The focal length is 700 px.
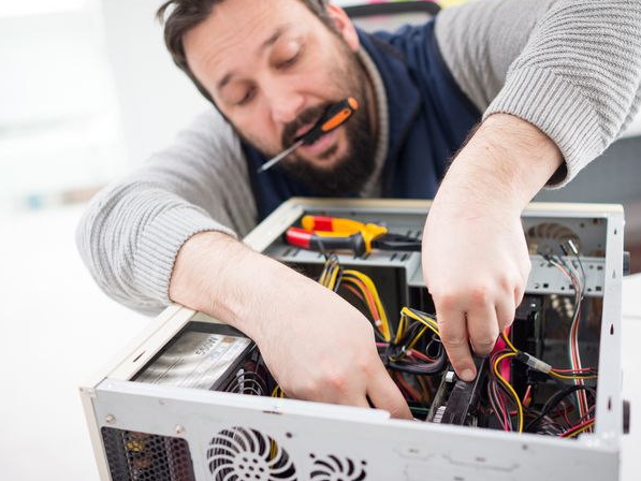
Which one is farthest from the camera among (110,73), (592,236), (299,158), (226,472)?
(110,73)

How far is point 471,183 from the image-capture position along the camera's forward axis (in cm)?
64

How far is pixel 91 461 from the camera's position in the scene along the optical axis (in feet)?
4.01

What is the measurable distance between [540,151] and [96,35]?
2.23 m

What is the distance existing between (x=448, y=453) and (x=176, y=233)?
44cm

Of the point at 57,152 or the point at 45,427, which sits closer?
the point at 45,427

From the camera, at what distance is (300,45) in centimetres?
102

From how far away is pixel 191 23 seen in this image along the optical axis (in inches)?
39.6

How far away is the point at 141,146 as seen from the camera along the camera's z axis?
2.27m

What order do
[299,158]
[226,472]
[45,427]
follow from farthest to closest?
[45,427], [299,158], [226,472]

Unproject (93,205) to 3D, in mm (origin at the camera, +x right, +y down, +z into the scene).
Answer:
(-290, -45, 904)

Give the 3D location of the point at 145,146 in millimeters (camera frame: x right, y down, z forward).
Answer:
(-563, -302, 2267)

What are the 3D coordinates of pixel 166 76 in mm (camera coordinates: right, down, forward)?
(-475, -506, 2183)

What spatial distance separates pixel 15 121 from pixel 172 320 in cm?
238

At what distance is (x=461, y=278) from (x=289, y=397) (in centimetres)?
19

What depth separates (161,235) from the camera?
31.3 inches

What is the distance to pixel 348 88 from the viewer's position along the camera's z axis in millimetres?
1104

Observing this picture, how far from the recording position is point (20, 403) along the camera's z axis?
1.55 metres

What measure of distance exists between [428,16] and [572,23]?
2.18ft

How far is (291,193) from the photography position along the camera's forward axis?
119 centimetres

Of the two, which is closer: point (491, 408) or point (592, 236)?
point (491, 408)

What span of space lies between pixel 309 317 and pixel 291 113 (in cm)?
49
